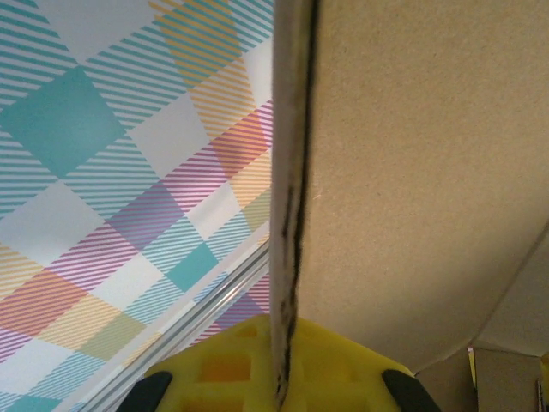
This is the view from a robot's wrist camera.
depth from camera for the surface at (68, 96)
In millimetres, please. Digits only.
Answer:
322
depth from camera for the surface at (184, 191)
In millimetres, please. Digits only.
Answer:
496
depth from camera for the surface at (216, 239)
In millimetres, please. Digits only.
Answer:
620
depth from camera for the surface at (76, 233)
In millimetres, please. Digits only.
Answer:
412
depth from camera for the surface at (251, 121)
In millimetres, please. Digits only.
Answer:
510
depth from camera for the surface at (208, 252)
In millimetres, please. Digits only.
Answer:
623
